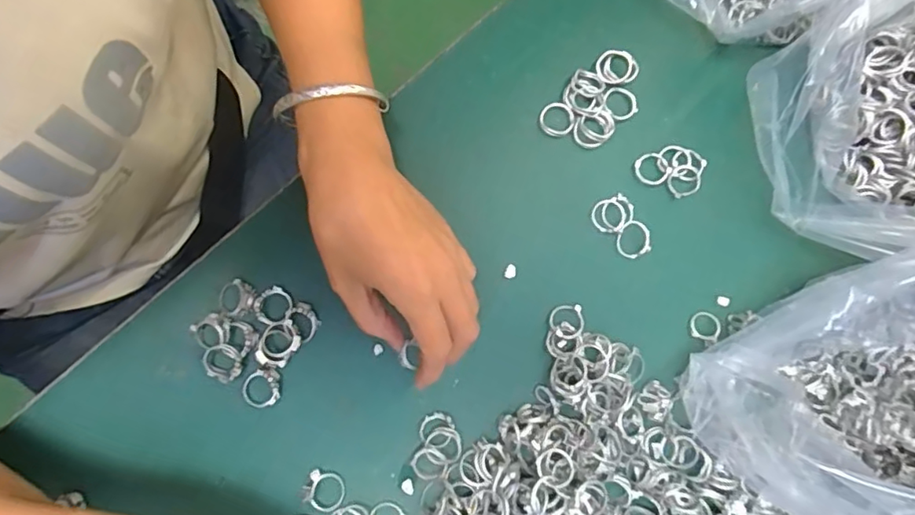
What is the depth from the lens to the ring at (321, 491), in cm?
32.8
